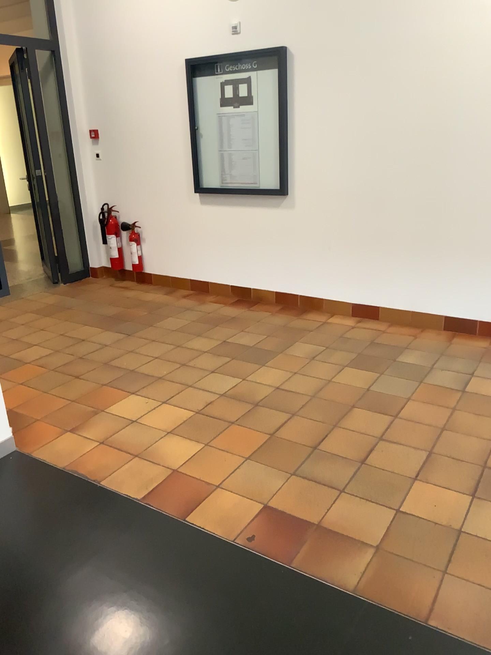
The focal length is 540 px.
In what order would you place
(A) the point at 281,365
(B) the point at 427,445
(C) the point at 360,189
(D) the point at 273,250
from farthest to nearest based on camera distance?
1. (D) the point at 273,250
2. (C) the point at 360,189
3. (A) the point at 281,365
4. (B) the point at 427,445

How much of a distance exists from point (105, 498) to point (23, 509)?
34cm

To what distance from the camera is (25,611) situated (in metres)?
1.84

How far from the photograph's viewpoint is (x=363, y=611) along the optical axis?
1792mm

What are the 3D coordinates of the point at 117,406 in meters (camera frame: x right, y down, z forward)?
(-0.75, 0.51, 3.20)

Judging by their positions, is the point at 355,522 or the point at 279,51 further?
the point at 279,51

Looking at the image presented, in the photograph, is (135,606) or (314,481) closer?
(135,606)

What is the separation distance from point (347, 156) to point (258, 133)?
831mm

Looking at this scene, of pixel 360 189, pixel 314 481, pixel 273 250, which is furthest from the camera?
pixel 273 250

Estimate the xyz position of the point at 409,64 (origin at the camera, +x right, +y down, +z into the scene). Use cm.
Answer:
(115, -179, 380)

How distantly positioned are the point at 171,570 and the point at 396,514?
3.05 feet

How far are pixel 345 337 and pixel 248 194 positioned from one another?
1.60 meters

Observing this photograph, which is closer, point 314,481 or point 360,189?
point 314,481

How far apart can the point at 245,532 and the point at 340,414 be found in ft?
3.51

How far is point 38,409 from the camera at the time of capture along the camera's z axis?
319 cm

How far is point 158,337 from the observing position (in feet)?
13.9

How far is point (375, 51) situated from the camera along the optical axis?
389 cm

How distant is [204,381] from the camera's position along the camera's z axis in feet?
11.5

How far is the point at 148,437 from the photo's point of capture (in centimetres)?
287

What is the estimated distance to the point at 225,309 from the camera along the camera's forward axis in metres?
4.79

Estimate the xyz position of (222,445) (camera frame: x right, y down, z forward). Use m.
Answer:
(-0.11, 0.64, 2.79)

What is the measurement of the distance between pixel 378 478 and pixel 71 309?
11.0ft

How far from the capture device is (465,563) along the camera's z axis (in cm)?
198
